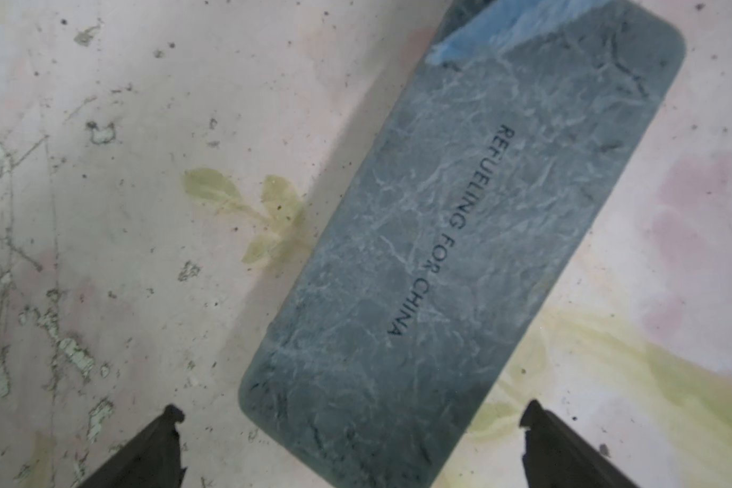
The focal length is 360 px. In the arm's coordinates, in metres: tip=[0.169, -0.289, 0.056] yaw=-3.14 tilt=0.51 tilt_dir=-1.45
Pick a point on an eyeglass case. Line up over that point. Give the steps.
Eyeglass case: pixel (458, 254)
Spot straight below the gripper: (358, 411)
Offset right in the picture: about 0.030 m
Offset up in the picture: about 0.045 m
Picture right, in the arm's axes = (cos(yaw), sin(yaw)) = (cos(-3.14), sin(-3.14)) = (-1.000, -0.002)
Picture up, in the arm's axes = (-sin(yaw), cos(yaw)) = (0.002, -1.000)
Move = offset right * picture right + offset up * picture up = 0.030 * (-1.000, -0.002) + 0.045 * (0.002, -1.000) = (-0.030, -0.045) m
New position = tip + move = (0.169, -0.289) + (-0.030, -0.045) = (0.139, -0.334) m
Length of the move = sqrt((-0.030)^2 + (-0.045)^2) = 0.054 m
Lined up already (within 0.02 m)? 0.054 >= 0.02, so no
